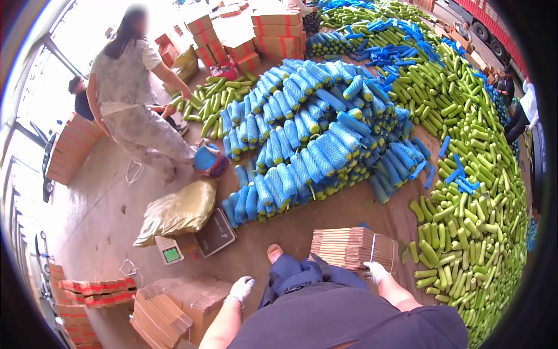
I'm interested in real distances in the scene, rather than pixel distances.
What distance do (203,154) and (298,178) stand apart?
79.2 cm

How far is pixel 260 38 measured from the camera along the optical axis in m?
1.530

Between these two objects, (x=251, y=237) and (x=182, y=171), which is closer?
(x=251, y=237)

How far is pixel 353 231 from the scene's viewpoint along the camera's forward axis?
640 millimetres

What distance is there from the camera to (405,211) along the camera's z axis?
101.8cm

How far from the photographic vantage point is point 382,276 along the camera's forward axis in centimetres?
40.4

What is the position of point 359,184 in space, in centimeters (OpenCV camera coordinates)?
(63.7, 11.0, 118.5)

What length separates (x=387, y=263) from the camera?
609 mm

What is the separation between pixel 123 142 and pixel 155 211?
0.637 meters

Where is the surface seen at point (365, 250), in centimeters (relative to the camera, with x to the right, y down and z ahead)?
(36.2, 31.7, 57.3)

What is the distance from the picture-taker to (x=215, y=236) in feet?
3.885

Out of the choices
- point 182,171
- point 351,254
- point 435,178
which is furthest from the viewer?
point 182,171

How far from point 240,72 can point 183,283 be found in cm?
203.9

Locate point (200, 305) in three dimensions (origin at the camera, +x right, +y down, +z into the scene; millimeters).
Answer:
(-373, 717, 679)

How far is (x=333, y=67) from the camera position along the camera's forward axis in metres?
1.059

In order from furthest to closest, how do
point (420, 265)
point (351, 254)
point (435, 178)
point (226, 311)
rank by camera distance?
point (435, 178), point (420, 265), point (351, 254), point (226, 311)

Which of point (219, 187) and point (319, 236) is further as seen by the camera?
point (219, 187)

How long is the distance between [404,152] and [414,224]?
0.542 m

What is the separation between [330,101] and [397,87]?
86.6 centimetres

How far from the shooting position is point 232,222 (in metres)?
1.257

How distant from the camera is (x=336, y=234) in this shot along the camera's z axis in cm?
74.9

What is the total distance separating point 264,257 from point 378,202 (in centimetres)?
91.3

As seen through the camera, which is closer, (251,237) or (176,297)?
(176,297)
